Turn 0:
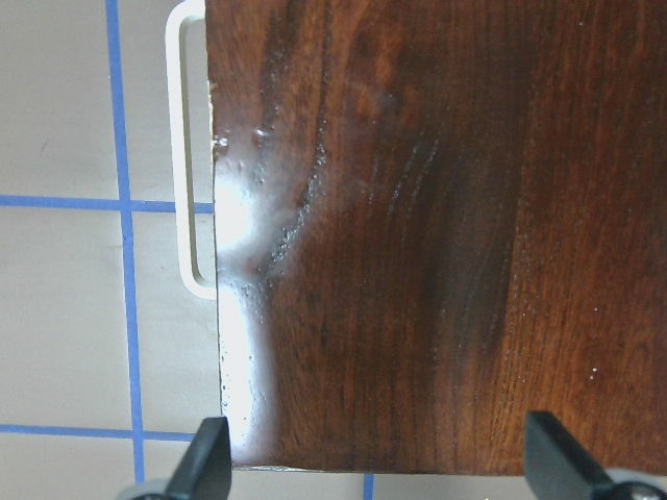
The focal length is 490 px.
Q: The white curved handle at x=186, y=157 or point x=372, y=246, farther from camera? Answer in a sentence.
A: The white curved handle at x=186, y=157, it's more distant.
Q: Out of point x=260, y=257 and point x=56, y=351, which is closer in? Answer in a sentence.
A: Point x=260, y=257 is closer to the camera.
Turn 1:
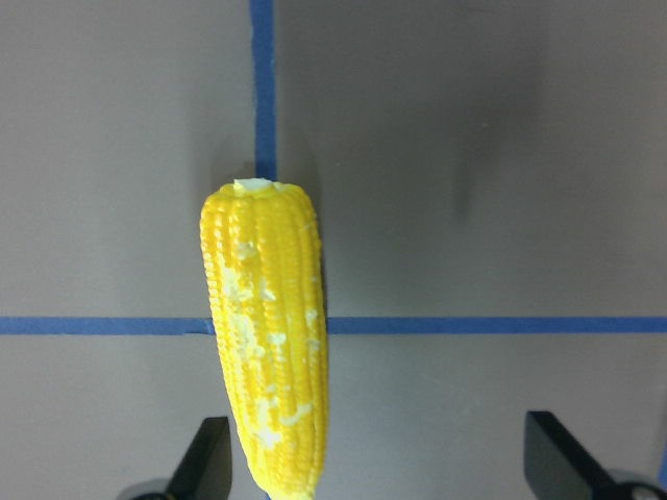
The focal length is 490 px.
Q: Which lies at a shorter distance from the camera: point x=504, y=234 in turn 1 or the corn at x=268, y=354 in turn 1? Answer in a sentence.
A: It's the corn at x=268, y=354 in turn 1.
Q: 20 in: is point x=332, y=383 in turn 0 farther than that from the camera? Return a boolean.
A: false
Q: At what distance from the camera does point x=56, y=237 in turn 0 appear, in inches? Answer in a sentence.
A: Its depth is about 18.1 in.
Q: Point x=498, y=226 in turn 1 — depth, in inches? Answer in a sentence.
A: Point x=498, y=226 in turn 1 sits about 10.4 in away.
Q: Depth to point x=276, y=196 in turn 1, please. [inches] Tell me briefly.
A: About 8.3 in from the camera.
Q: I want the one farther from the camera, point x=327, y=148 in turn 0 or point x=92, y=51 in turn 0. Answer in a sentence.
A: I'd go with point x=92, y=51 in turn 0.
